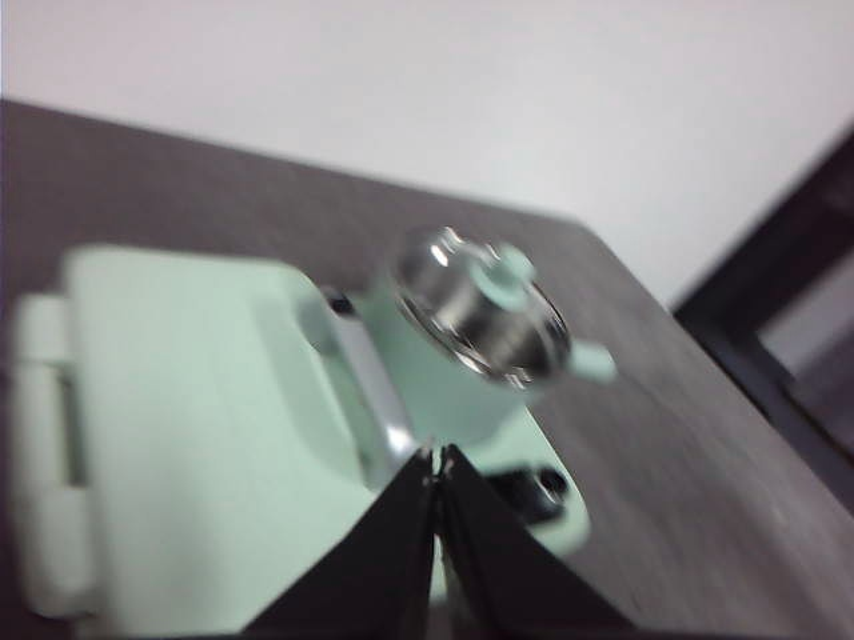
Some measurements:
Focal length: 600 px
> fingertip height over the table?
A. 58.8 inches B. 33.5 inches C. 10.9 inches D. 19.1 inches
C. 10.9 inches
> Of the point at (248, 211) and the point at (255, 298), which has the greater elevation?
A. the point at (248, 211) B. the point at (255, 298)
B. the point at (255, 298)
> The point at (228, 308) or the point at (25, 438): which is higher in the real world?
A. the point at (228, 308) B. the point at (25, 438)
A. the point at (228, 308)
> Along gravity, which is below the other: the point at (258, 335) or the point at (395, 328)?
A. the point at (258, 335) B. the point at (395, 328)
A. the point at (258, 335)
